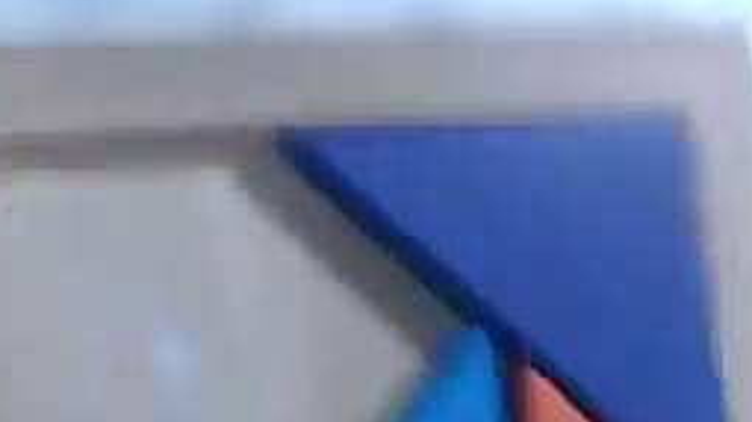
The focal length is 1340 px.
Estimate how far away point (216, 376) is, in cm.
13.4
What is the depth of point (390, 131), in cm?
13.3
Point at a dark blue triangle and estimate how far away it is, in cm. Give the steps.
Pixel: (552, 231)
Opposite edges: (510, 342), (688, 142)
Size in pixels = √((688 − 510)² + (342 − 142)²) = 268 px
Physical size ≈ 2.9 cm
Depth = focal length × physical size / size in pixels = 1340 × 2.9 / 268 = 14.5 cm
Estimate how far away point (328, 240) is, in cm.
13.6
